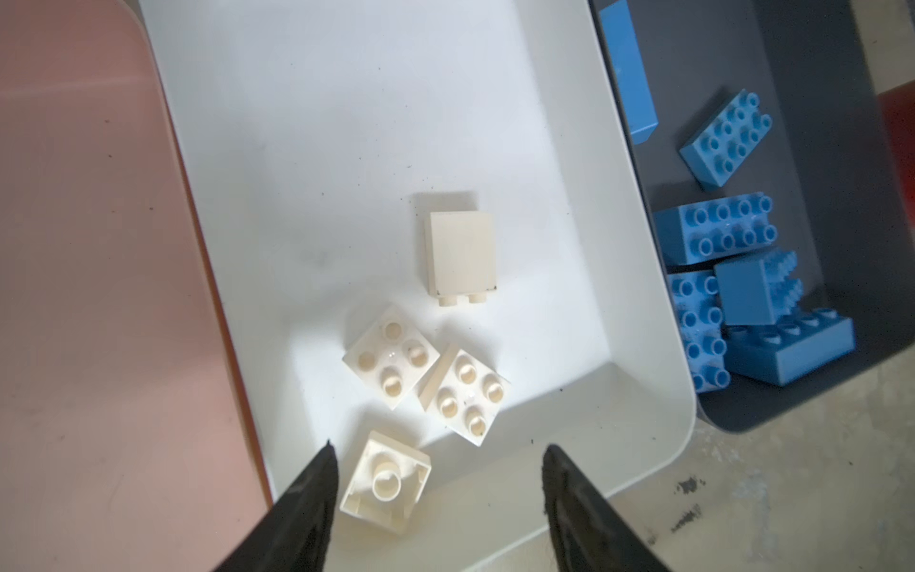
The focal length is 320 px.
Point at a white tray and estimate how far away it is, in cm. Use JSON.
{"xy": [346, 124], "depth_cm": 16.6}
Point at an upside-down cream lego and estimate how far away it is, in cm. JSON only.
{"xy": [385, 483], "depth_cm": 15.4}
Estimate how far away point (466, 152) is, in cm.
17.9
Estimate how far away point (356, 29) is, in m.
0.17
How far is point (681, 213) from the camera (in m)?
0.18
